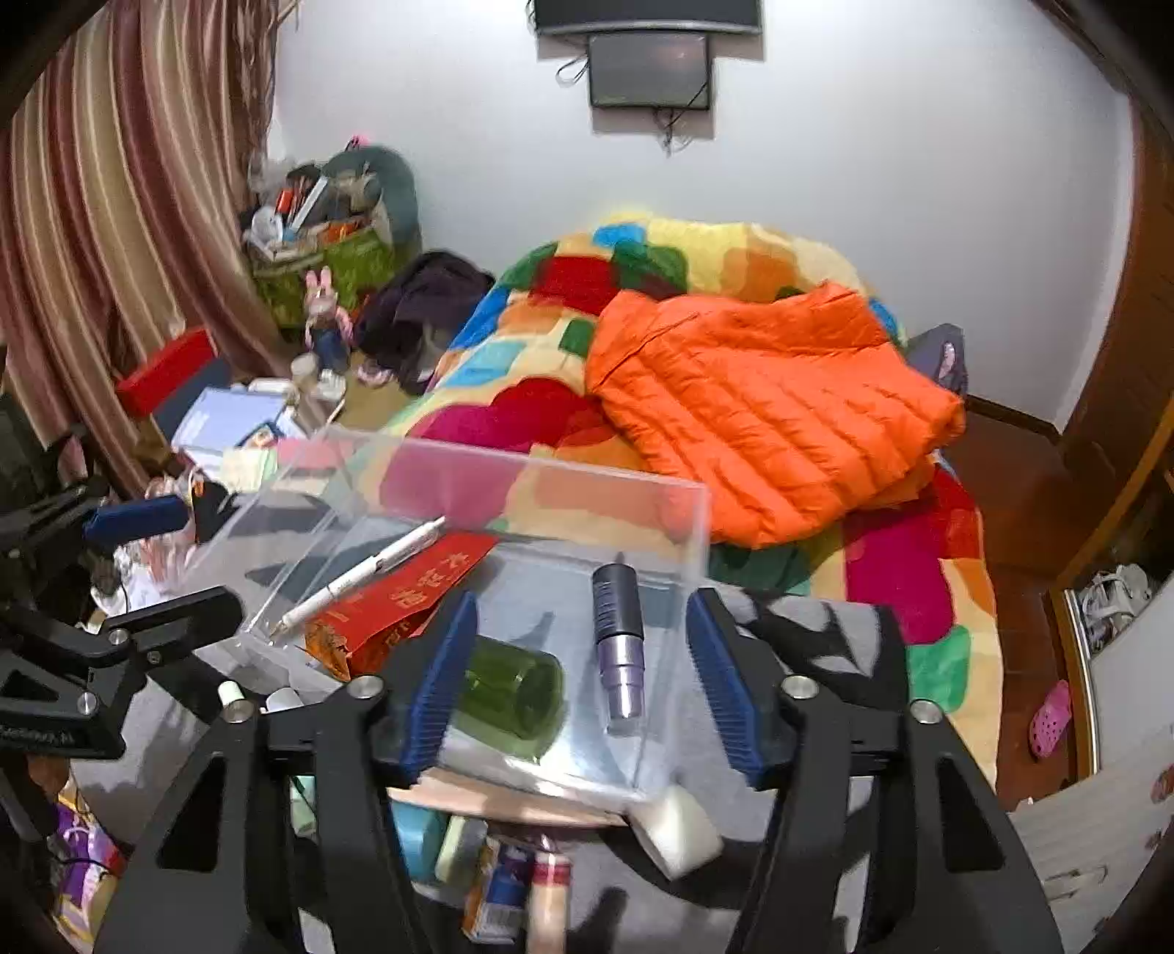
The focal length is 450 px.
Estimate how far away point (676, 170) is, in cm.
125.8
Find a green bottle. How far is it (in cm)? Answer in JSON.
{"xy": [513, 690], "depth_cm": 17.1}
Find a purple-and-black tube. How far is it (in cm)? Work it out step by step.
Location: (619, 646)
Edges: (597, 651), (644, 647)
Size in the image = sqrt((644 - 597)^2 + (651 - 647)^2) = 47 px
Physical size ≈ 2.4 cm
Depth = focal length * physical size / size in the image = 450 * 2.4 / 47 = 23.0 cm
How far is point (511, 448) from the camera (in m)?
0.493
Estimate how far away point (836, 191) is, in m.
1.116
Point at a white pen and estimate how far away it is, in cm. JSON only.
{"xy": [367, 572], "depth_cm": 26.4}
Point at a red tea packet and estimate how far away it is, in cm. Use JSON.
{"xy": [400, 598], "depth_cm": 23.7}
